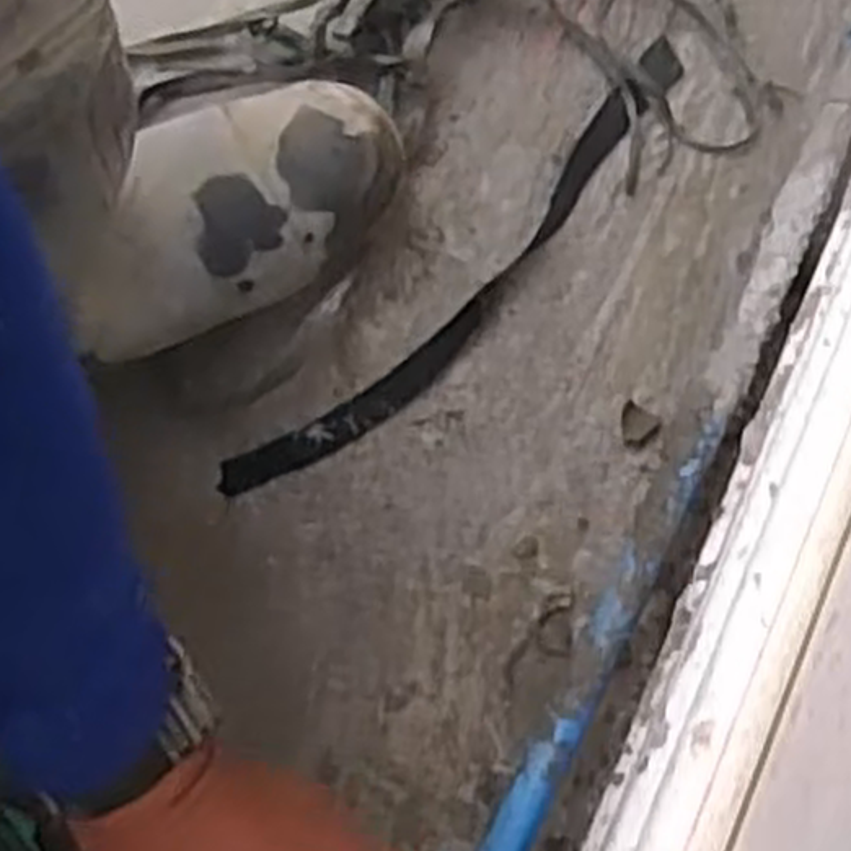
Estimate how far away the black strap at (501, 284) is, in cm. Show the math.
Endpoints: (230, 502), (680, 64)
Real size ≈ 35.1 cm
Size in pixels = sqrt((680 - 230)^2 + (502 - 64)^2) = 628 px
Focal length ≈ 1290 px
Distance from the camera = focal length * real size / size in pixels = 1290 * 35.1 / 628 = 72.1 cm
